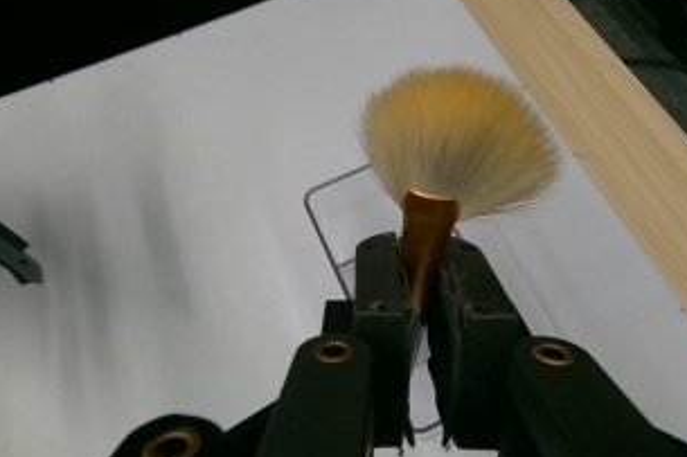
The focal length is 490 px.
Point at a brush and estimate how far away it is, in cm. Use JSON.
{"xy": [458, 149], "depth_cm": 8.1}
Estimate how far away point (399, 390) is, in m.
0.078
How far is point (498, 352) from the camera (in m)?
0.074
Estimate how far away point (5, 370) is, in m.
0.340
